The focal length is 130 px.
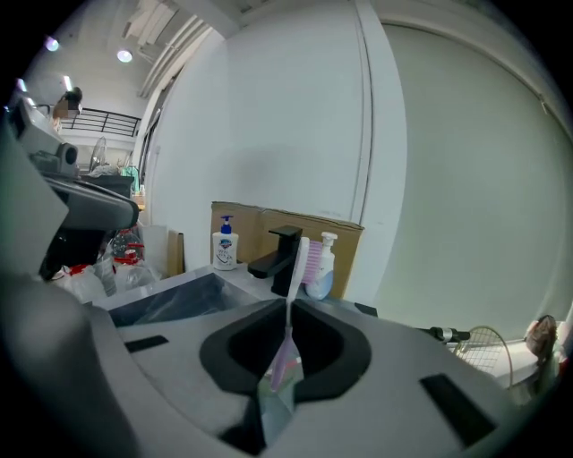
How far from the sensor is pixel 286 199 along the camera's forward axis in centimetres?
43.2

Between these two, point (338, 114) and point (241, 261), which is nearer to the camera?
point (338, 114)

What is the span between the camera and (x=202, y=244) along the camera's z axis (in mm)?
661

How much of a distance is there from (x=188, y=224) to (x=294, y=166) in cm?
72.3

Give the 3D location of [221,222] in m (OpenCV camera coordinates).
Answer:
(-0.290, -0.042, 0.547)

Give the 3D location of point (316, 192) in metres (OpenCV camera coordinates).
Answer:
(0.082, -0.117, 0.388)

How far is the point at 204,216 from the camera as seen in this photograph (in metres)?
0.63

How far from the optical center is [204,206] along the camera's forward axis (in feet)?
2.05

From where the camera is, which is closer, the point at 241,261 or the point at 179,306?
the point at 179,306

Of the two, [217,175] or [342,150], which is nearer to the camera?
[342,150]

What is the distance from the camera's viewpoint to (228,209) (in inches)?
20.58

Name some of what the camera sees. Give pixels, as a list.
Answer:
- pink toothbrush [296, 267]

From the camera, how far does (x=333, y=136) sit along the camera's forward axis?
34.7 cm

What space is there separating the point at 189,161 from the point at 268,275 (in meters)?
0.92

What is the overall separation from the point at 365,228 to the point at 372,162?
17.5 centimetres

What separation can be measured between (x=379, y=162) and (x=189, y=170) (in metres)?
0.96

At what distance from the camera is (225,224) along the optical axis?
0.38m

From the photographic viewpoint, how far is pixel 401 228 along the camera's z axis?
0.42 metres
